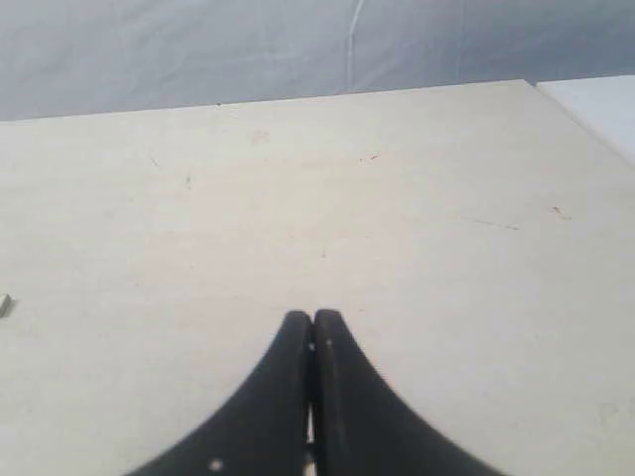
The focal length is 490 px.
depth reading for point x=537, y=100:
0.60 m
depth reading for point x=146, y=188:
0.48 m
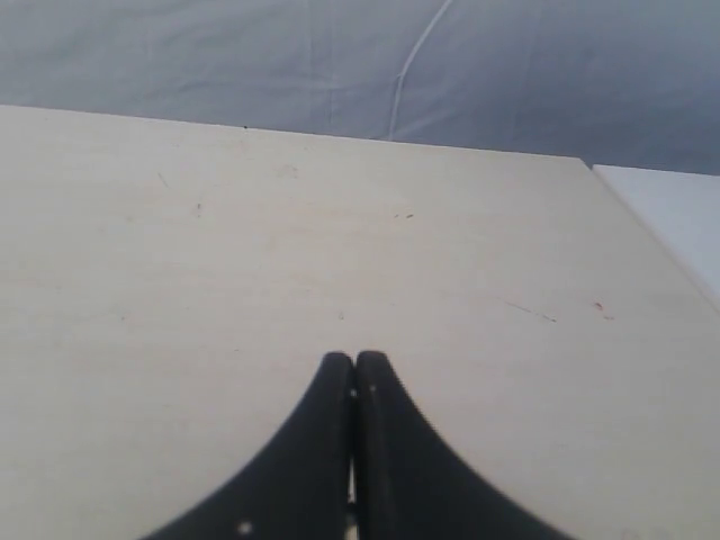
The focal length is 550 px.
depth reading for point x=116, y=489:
0.27 m
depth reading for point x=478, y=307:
0.42 m
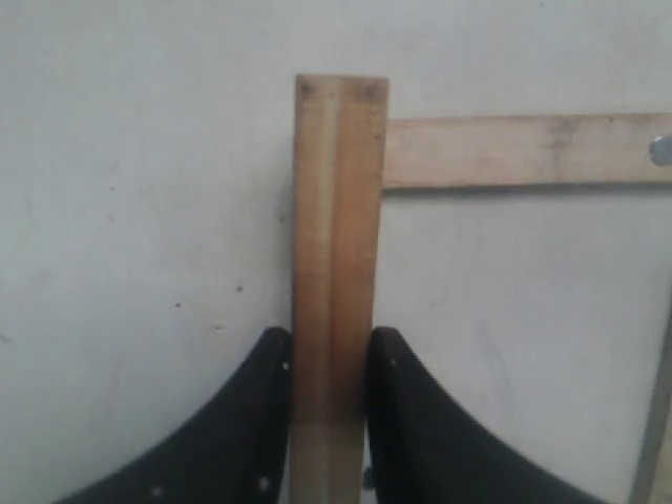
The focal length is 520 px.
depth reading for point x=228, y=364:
0.15 m
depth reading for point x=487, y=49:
0.13 m
